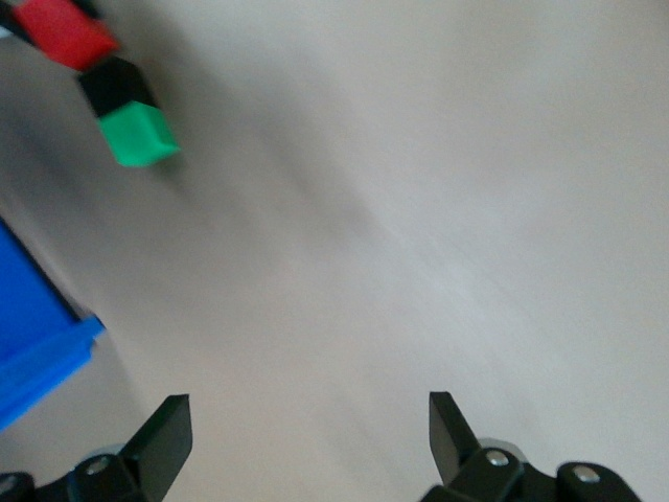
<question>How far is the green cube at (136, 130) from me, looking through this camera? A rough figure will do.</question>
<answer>0.28 metres from the camera.</answer>
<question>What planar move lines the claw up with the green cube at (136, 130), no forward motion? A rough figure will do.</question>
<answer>About 0.13 metres to the left and 0.13 metres up.</answer>
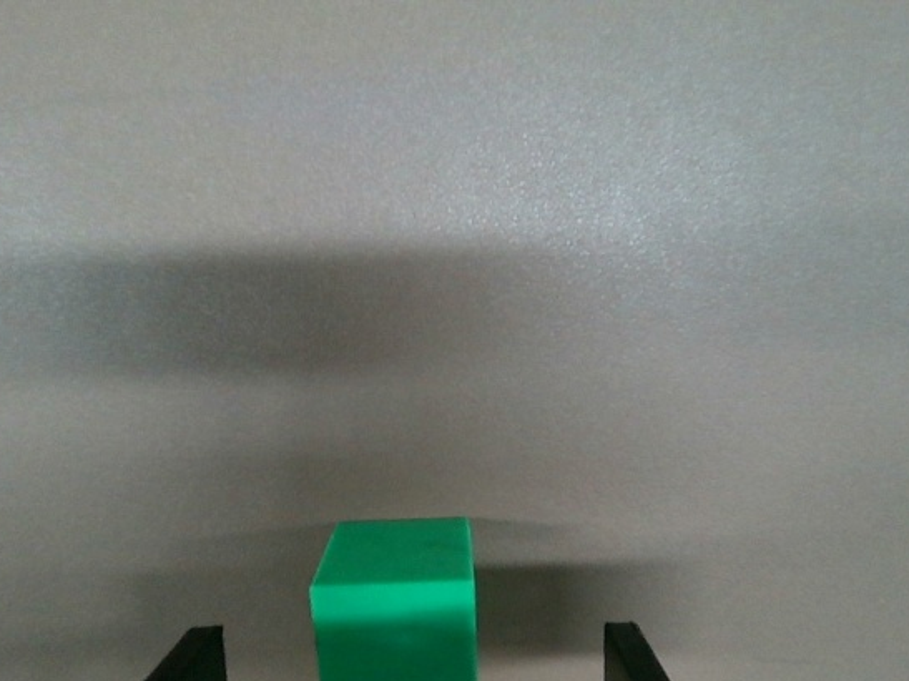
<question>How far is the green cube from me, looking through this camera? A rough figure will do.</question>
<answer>0.13 metres from the camera.</answer>
